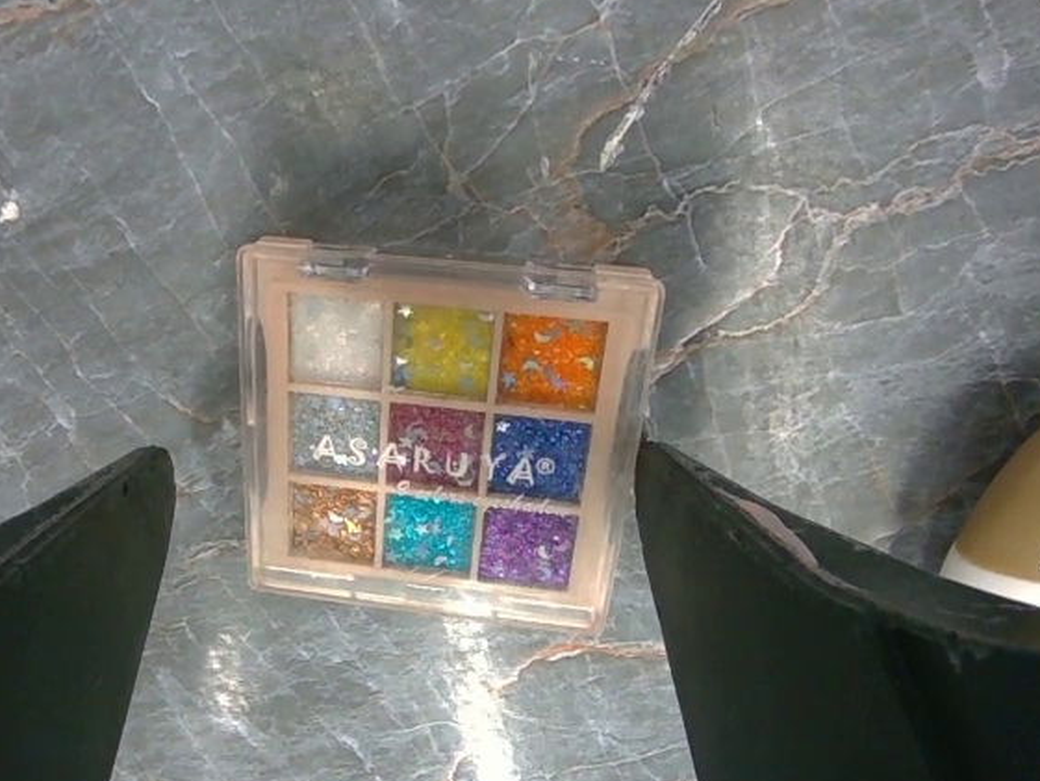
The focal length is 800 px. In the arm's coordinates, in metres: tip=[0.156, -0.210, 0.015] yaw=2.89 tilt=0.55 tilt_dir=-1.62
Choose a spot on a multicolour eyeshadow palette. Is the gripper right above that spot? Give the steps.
Multicolour eyeshadow palette: at (445, 373)
Going straight down, the gripper lands at: (403, 456)
Offset right in the picture ~ 0.008 m
Offset up in the picture ~ 0.018 m
Picture right, in the arm's axes = (cos(yaw), sin(yaw)) = (cos(2.89), sin(2.89)) = (-0.969, 0.249)
Picture up, in the arm's axes = (-sin(yaw), cos(yaw)) = (-0.249, -0.969)
Move = offset right * picture right + offset up * picture up = 0.008 * (-0.969, 0.249) + 0.018 * (-0.249, -0.969) = (-0.012, -0.015) m
New position = tip + move = (0.156, -0.210) + (-0.012, -0.015) = (0.144, -0.225) m
Length of the move = sqrt((-0.012)**2 + (-0.015)**2) = 0.019 m
Lined up (within 0.02 m)? 0.019 < 0.02, so yes
